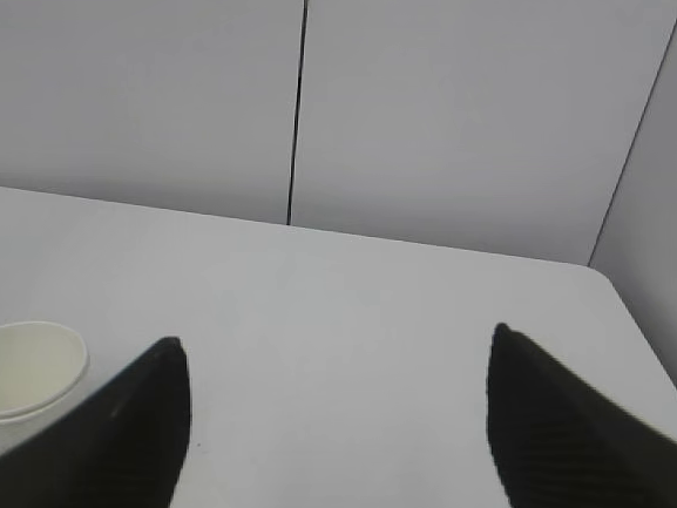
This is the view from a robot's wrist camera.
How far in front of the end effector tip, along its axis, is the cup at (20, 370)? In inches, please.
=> 8
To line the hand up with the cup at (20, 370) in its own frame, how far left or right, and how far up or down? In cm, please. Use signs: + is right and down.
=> -19, 14
